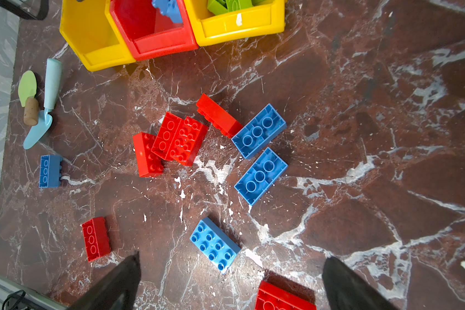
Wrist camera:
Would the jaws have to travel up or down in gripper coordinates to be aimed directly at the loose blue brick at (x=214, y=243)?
It's down in the gripper's frame.
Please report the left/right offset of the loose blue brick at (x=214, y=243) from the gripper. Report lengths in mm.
Approximately 21 mm to the left.
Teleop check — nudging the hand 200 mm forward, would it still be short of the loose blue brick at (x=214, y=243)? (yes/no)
No.
